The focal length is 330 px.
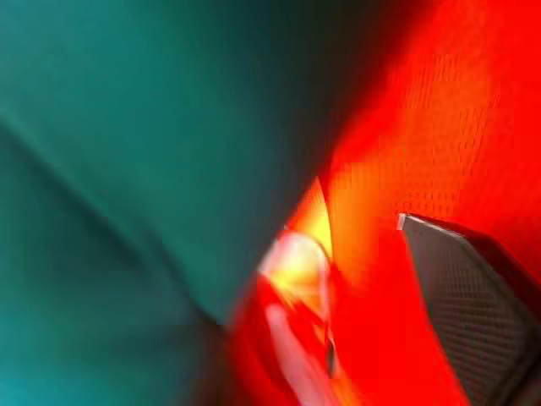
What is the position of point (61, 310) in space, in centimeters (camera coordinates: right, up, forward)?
(-3.5, -1.8, 5.6)

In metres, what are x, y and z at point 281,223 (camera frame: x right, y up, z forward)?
(0.003, -0.005, 0.077)

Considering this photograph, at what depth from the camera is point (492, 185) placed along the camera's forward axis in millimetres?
83

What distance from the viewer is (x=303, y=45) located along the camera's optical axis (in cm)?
6.4

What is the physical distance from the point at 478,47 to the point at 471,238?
0.157ft

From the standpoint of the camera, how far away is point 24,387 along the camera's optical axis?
0.06 m

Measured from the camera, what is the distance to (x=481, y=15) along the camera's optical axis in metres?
0.08

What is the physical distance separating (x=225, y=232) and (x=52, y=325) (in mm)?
34

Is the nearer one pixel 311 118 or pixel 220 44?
pixel 220 44

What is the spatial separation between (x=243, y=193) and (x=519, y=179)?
6.6 cm

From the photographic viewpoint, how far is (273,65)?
61 mm

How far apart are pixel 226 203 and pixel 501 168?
6.8cm

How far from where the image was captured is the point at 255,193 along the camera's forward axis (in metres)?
0.07

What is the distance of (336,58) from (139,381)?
0.08 meters

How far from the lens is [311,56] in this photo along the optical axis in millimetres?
67

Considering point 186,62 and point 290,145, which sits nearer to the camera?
point 186,62

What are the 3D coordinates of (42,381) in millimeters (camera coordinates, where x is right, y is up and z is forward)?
(-42, -33, 61)

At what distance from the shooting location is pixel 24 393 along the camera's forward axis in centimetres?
6.1

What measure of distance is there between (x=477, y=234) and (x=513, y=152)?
0.03m

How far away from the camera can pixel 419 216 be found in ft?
0.28
